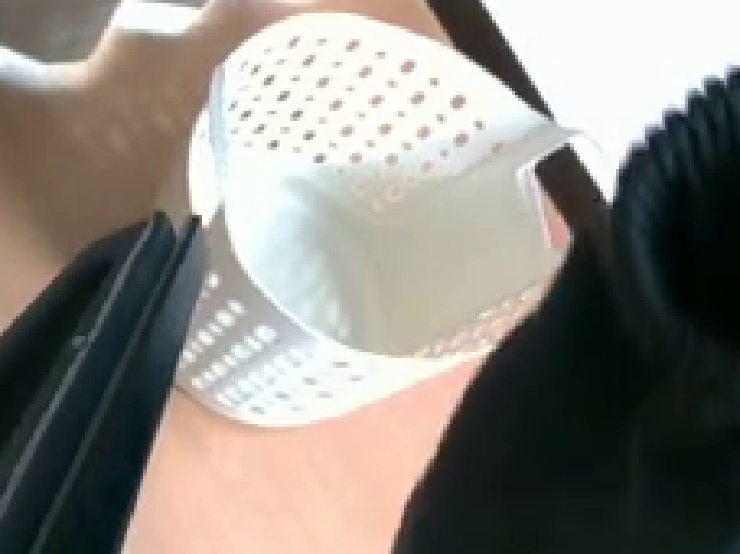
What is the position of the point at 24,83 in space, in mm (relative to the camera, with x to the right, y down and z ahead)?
(-388, -222, 1277)

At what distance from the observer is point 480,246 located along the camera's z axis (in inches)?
47.97

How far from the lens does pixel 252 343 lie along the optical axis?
1.03 meters

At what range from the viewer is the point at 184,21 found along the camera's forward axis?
142.1cm

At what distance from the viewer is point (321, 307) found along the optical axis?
1248mm

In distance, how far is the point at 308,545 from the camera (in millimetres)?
1206

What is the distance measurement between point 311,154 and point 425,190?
0.14 meters

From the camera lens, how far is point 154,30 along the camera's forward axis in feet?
4.58

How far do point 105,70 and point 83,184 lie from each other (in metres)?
0.16

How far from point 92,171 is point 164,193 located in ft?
0.28

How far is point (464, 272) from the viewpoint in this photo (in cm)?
122.7

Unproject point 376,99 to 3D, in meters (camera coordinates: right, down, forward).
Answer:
(0.010, -0.193, 1.169)

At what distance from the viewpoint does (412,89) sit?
1.16 meters

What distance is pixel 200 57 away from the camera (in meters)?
1.41

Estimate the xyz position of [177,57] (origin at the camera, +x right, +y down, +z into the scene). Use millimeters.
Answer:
(-238, -279, 1395)
